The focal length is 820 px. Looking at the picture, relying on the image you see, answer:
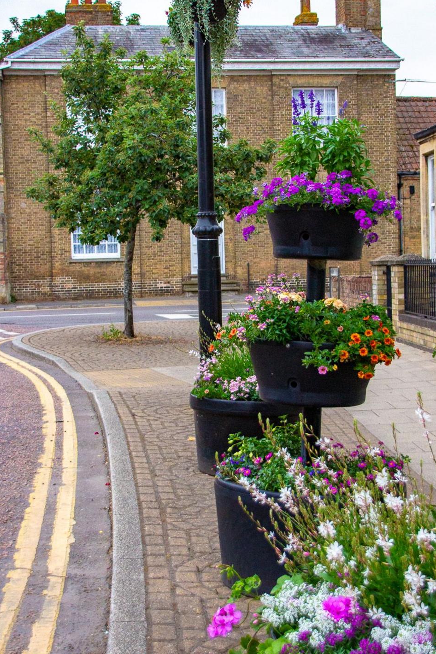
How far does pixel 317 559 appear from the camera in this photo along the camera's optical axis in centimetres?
284

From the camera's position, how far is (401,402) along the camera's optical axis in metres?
8.91

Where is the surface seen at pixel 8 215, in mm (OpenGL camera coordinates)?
(-7020, 3762, -27221)

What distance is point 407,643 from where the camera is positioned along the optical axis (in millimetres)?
2219

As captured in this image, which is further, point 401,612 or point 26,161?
point 26,161

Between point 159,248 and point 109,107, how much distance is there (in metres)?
12.6

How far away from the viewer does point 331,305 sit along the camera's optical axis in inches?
164

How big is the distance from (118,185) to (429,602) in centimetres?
1237

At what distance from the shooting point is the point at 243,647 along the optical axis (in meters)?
2.59

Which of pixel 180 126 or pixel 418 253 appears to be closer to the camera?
pixel 180 126

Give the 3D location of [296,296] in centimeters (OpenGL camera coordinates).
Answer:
(51, 20, -533)

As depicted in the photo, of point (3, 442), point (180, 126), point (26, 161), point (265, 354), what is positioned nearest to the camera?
point (265, 354)

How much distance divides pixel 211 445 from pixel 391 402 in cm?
362

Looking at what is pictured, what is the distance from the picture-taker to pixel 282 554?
10.5 ft

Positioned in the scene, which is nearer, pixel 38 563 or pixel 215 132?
pixel 38 563

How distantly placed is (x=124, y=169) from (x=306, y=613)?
39.9 ft

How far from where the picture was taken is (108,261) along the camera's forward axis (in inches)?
1112

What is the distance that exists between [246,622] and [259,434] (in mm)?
1892

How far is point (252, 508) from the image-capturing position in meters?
3.90

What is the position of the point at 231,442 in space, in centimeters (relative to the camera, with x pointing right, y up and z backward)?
(7, -64, -453)

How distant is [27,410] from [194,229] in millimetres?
3525

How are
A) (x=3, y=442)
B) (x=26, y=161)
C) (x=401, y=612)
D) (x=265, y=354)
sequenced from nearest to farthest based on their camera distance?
(x=401, y=612) → (x=265, y=354) → (x=3, y=442) → (x=26, y=161)

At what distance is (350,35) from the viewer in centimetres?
2977
